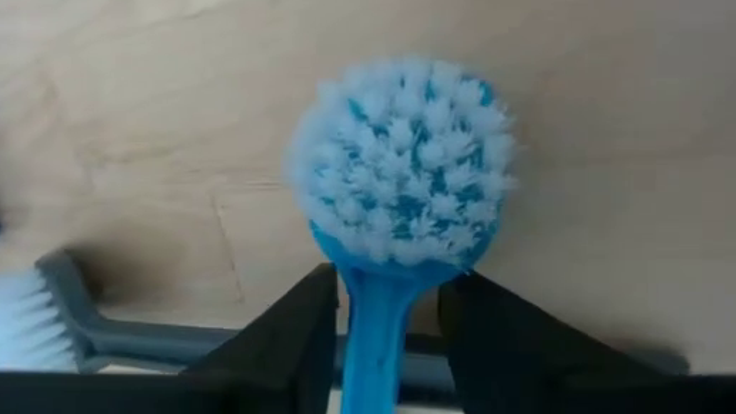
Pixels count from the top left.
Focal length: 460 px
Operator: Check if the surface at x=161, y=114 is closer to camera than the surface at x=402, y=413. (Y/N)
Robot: Y
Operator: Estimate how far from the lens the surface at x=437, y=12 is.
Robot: The camera is 9.9 cm from the surface at x=437, y=12.
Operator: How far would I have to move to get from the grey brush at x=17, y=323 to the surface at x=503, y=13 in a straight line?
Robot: roughly 15.4 cm
